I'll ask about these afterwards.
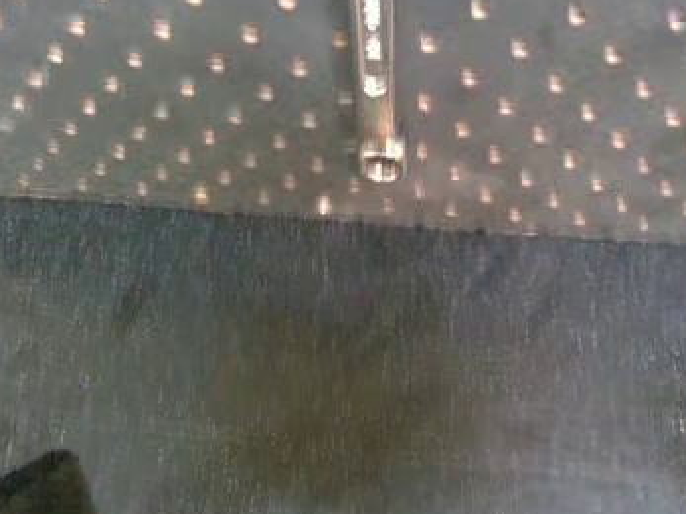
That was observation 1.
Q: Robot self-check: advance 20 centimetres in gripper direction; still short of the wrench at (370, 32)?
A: No
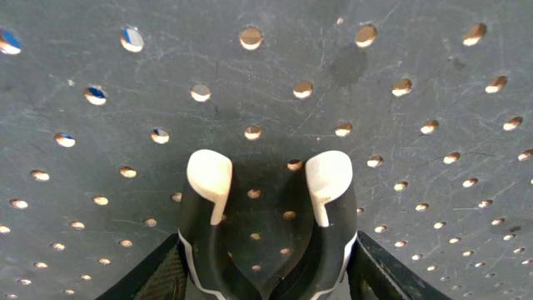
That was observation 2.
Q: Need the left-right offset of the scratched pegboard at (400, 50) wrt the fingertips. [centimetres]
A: 3.2 centimetres right
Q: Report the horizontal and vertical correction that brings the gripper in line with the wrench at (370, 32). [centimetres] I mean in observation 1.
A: 1.1 centimetres left / 4.9 centimetres up
